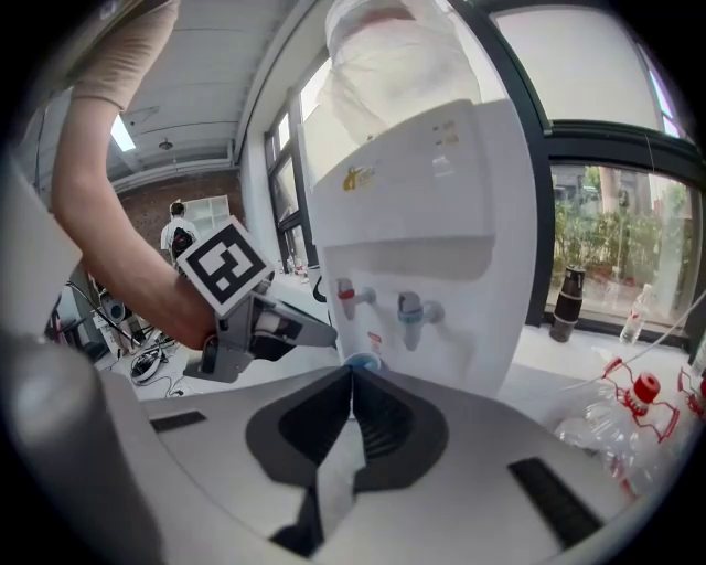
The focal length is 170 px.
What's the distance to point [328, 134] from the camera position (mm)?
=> 1095 millimeters
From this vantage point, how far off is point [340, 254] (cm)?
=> 23.6 centimeters
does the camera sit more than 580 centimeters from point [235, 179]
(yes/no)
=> No
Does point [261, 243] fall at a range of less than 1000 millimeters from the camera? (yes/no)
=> No
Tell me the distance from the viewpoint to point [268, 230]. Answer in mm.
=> 2179 millimeters
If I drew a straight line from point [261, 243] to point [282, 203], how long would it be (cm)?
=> 63.5 centimeters
